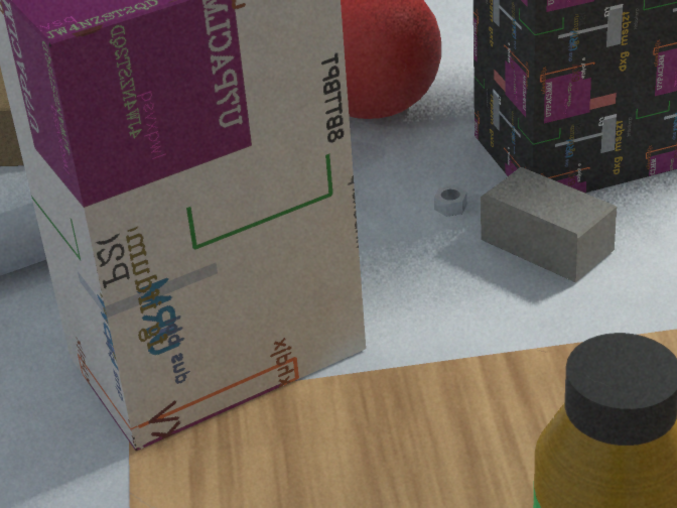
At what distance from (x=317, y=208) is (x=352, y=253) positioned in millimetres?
28

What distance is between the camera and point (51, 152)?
45.8 centimetres

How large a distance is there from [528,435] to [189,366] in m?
0.123

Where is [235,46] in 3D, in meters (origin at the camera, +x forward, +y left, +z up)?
(0.447, 0.032, 0.065)

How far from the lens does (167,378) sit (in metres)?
0.502

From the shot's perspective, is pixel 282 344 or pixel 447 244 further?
pixel 447 244

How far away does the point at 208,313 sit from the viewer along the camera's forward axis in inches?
19.55

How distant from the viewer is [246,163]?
47.2 cm

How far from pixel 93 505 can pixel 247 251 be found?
0.103 m

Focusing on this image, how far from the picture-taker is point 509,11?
586 millimetres

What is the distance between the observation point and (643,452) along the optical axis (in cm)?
37.0

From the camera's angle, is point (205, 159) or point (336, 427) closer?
point (205, 159)

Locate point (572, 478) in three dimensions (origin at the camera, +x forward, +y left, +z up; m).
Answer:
(0.378, -0.062, -0.060)

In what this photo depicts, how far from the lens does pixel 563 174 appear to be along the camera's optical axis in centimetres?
61.2

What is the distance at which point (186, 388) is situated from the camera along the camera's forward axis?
50.9cm

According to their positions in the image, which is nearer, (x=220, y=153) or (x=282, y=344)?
(x=220, y=153)

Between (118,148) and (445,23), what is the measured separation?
1.147ft
